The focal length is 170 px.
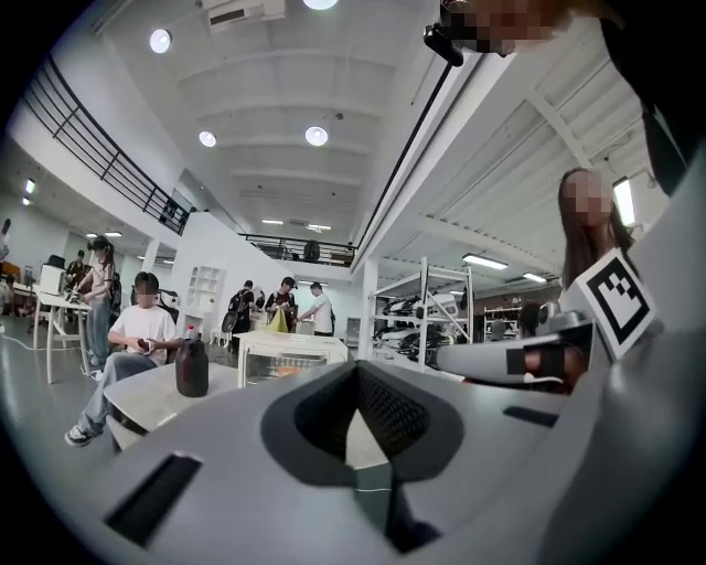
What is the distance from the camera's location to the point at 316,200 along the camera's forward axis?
638.5cm

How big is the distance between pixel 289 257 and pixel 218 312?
3166mm

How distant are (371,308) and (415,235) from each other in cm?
173.3

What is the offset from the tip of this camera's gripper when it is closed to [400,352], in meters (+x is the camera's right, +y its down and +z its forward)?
(0.552, 0.805, 1.733)

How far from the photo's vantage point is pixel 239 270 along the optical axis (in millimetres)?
3859

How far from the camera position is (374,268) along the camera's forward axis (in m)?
3.77

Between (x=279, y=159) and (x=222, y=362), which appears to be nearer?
(x=222, y=362)

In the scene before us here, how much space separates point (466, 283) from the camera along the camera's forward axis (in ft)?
5.59

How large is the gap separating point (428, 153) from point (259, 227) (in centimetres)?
687.3

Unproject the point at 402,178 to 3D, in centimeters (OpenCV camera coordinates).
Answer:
(57.9, -123.0, 177.0)

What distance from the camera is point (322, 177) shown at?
5.17 metres

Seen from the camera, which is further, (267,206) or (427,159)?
(267,206)

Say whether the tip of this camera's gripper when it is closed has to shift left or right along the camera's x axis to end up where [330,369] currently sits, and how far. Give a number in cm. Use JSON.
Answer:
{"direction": "left", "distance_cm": 2.2}

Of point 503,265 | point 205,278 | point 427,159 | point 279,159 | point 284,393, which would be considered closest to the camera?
point 284,393

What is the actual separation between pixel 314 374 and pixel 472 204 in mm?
2853

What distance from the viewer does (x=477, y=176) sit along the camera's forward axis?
59.55 inches

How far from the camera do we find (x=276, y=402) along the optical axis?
56mm

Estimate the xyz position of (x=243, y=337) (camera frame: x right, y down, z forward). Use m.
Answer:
(-0.443, 0.228, 0.577)

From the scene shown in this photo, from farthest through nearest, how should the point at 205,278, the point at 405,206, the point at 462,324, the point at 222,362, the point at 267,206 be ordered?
the point at 267,206 → the point at 205,278 → the point at 222,362 → the point at 405,206 → the point at 462,324

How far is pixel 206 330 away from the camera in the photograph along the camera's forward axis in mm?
3248

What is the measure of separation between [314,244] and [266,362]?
19.333ft

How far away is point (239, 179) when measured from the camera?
502.6cm

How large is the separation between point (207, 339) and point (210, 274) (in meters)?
1.67

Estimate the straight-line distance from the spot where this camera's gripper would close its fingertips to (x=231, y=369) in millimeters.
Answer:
1094

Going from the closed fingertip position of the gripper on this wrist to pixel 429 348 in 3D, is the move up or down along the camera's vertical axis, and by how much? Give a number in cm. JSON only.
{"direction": "down", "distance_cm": 60.0}

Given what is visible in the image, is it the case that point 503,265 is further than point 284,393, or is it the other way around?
point 503,265

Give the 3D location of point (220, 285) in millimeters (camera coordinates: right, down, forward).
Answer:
(-3436, 123, 3600)
